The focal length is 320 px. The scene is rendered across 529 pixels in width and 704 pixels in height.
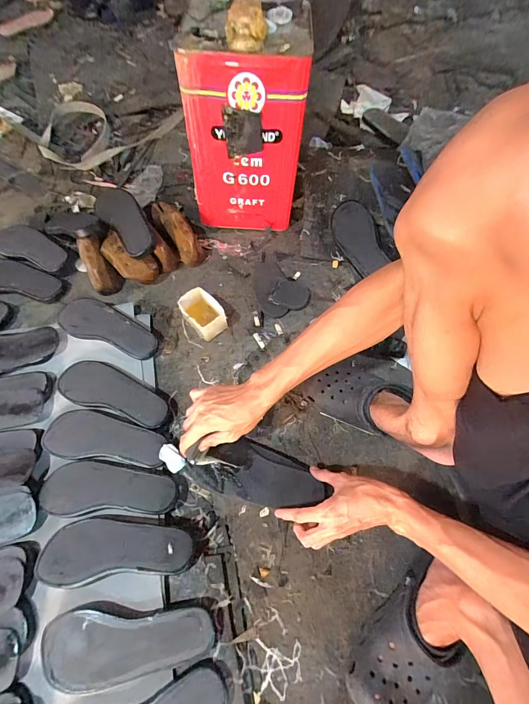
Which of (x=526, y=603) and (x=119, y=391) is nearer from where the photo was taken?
(x=526, y=603)

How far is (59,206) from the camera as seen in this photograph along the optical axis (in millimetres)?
911

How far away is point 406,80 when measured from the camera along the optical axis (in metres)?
1.106

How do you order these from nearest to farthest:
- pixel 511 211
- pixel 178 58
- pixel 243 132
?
pixel 511 211, pixel 178 58, pixel 243 132

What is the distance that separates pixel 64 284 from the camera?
2.494 feet

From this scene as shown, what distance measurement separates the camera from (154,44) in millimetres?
1263

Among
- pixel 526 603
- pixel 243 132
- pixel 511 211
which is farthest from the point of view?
pixel 243 132

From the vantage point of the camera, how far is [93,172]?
0.973 meters

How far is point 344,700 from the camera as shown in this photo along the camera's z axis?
41.5 cm

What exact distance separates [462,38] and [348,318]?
132.5 cm

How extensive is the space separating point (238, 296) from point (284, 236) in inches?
8.43

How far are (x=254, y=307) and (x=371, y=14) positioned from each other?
48.88 inches

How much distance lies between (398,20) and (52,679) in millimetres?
1833

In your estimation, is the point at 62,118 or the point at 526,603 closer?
the point at 526,603

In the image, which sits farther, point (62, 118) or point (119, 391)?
point (62, 118)

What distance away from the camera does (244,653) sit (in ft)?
1.396

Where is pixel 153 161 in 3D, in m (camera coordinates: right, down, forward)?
(-0.333, -0.561, 0.994)

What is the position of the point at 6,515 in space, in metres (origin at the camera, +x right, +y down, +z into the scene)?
(-0.423, 0.271, 0.496)

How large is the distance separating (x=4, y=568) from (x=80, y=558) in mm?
119

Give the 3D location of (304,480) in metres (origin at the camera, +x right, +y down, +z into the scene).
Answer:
(0.067, 0.221, 0.530)

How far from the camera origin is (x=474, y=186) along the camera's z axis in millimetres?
186

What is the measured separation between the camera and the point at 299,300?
0.744 meters

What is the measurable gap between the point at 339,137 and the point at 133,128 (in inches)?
25.06
